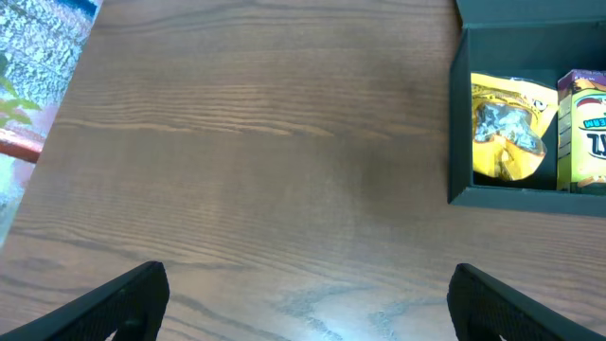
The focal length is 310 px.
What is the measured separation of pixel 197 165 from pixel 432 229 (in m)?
0.327

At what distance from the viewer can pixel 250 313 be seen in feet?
1.206

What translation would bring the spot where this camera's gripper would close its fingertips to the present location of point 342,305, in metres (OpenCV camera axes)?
(0.042, 0.119, 0.251)

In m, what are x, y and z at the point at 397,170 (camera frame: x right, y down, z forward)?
(0.113, -0.001, 0.379)

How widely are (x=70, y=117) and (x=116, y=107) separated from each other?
0.099 meters

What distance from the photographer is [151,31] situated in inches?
22.12

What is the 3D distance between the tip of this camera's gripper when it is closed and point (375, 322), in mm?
283

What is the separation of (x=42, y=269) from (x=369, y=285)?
0.483 metres

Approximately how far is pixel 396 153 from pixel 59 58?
64.3 cm

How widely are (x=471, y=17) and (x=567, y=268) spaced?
0.281m

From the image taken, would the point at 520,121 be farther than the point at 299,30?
No

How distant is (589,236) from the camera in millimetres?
312

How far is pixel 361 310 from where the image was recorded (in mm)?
341

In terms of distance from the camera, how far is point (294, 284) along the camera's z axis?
36.6cm

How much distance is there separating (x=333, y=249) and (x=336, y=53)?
28.0 centimetres

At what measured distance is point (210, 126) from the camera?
0.465m

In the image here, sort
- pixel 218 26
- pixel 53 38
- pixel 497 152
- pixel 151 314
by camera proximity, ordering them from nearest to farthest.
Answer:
pixel 151 314
pixel 497 152
pixel 218 26
pixel 53 38

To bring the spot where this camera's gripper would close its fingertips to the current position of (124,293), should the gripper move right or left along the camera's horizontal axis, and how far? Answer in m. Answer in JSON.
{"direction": "left", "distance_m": 0.044}

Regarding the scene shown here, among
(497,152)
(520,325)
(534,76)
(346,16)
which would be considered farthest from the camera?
(346,16)

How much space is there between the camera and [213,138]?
0.456 metres

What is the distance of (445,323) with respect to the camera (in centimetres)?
31.8

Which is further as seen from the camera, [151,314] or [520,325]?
[151,314]

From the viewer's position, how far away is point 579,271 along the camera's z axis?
1.001 ft

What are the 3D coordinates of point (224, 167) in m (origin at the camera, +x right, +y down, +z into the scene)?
(-0.115, -0.005, 0.437)

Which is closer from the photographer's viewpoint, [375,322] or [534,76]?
[375,322]

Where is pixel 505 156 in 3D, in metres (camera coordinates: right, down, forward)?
(0.200, -0.014, 0.305)

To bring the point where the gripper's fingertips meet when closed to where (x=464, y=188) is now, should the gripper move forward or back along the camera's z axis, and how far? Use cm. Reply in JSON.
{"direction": "forward", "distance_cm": 19.4}
